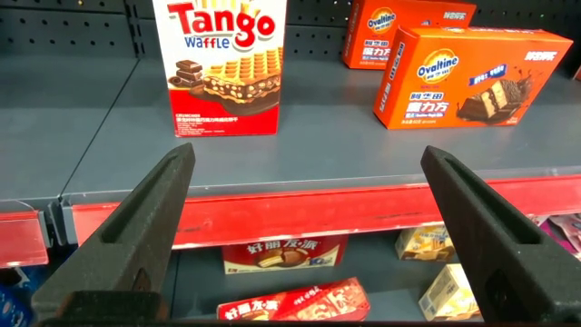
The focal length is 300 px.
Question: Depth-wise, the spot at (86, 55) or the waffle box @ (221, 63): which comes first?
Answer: the waffle box @ (221, 63)

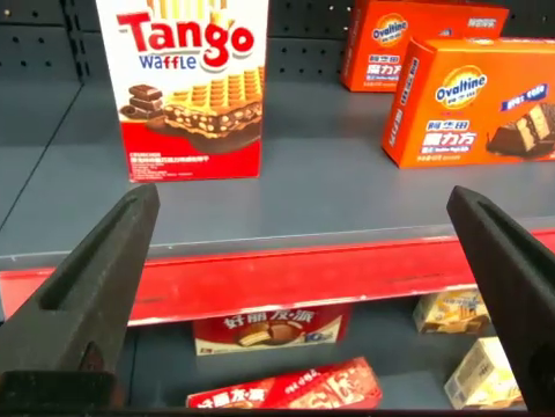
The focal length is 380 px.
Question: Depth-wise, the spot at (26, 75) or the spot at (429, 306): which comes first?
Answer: the spot at (26, 75)

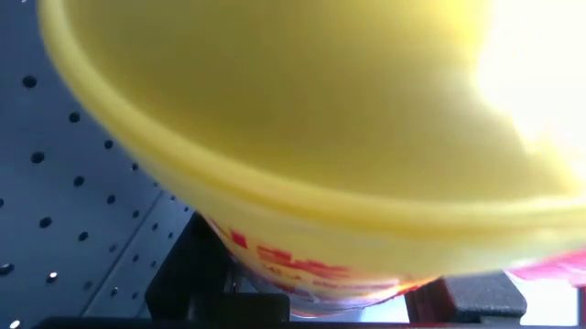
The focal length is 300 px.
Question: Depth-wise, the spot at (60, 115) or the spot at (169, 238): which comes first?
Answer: the spot at (60, 115)

